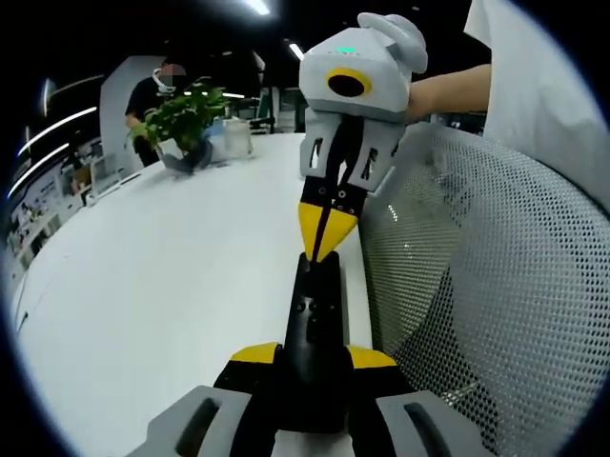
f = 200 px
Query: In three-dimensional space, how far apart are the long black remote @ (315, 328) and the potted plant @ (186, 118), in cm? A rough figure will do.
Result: 67 cm.
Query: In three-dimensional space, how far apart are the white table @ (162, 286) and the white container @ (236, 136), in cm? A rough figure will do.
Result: 55 cm.
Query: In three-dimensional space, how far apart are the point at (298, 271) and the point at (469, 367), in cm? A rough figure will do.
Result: 16 cm.
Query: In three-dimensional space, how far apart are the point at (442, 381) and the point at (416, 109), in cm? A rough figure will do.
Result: 24 cm.
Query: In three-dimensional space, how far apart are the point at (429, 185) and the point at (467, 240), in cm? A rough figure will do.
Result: 8 cm.
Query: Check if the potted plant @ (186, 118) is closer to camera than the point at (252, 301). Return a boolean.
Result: False
